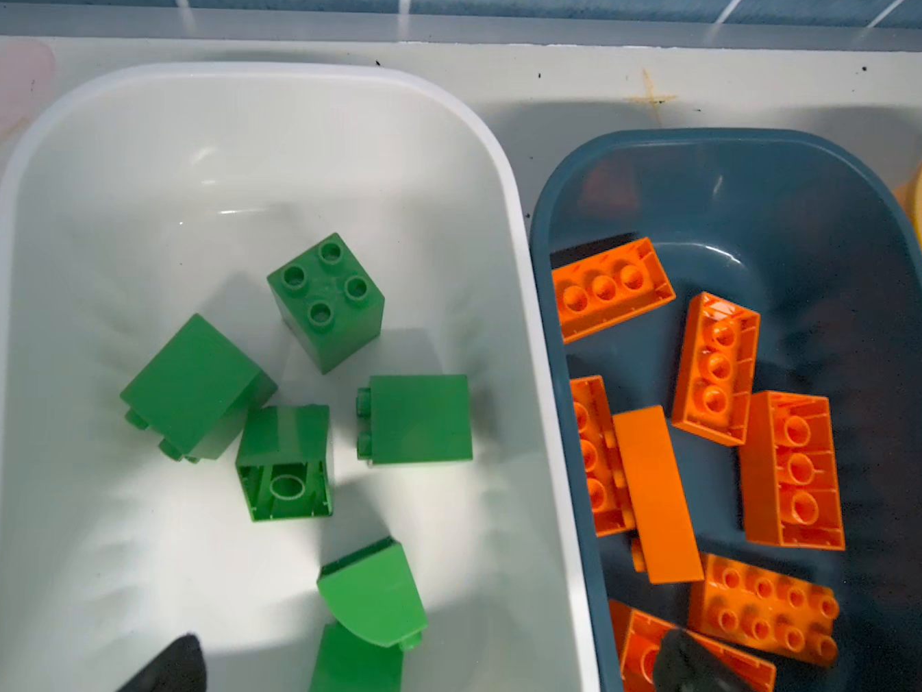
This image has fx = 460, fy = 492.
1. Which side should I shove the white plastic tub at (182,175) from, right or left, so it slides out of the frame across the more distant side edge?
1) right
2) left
2
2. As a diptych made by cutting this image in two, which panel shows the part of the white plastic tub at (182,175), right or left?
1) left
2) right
1
